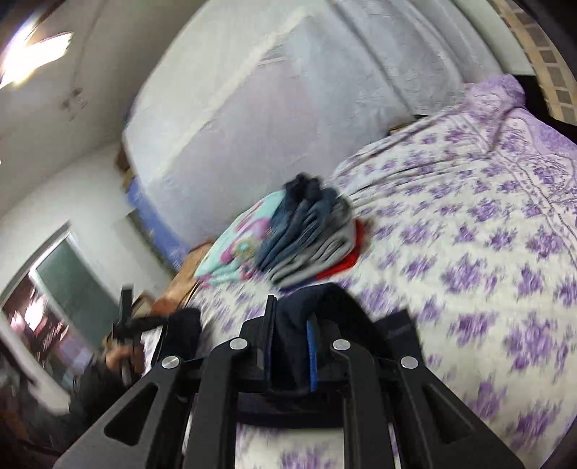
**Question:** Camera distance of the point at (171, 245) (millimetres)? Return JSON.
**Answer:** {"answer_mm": 1662}

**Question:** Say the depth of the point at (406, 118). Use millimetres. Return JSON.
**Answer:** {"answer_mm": 580}

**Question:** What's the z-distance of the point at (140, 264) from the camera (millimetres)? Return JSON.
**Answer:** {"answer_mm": 1729}

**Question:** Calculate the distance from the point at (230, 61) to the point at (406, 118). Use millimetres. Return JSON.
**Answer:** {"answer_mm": 736}

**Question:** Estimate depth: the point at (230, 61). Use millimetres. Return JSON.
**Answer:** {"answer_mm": 679}

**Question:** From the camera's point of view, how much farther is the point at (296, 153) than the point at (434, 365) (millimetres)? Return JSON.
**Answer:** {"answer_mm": 680}

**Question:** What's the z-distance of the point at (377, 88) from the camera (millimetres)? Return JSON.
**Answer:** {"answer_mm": 549}

